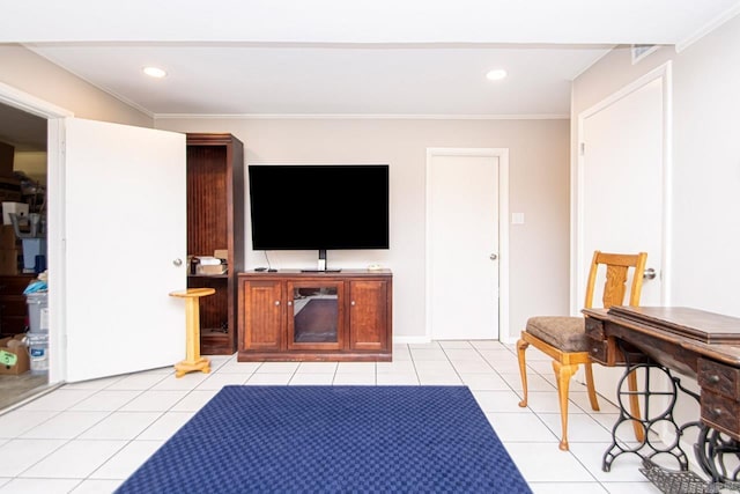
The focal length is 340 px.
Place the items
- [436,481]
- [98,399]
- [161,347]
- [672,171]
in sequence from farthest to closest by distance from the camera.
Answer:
[161,347] → [98,399] → [672,171] → [436,481]

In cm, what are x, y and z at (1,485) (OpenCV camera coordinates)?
(-169, 109, 156)

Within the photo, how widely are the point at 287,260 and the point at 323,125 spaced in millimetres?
1460

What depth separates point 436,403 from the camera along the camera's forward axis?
2.29m

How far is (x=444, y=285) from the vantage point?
3.69 metres

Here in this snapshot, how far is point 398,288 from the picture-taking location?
358 cm

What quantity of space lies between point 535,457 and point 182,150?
339cm

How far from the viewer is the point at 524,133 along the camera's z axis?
11.7 feet

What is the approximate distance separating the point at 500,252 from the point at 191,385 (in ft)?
10.2

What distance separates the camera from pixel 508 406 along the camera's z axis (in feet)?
7.40

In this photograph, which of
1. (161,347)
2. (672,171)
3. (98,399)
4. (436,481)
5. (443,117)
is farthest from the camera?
(443,117)

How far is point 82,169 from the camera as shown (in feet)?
8.43

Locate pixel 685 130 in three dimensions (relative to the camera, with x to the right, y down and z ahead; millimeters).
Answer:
(1633, -605, 1765)

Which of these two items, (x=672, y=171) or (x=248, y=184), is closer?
(x=672, y=171)

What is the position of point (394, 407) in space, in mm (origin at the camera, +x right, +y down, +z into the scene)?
(163, 1053, 2230)

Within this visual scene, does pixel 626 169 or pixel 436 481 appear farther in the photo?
pixel 626 169

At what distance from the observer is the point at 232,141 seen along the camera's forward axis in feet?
10.6

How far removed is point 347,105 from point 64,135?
2263 mm

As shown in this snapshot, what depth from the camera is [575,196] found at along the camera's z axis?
8.70ft

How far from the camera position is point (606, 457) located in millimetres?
1656

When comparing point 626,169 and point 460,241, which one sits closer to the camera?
point 626,169

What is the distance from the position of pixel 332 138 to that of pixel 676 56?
2.67 meters

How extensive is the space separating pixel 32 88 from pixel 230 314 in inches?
85.6
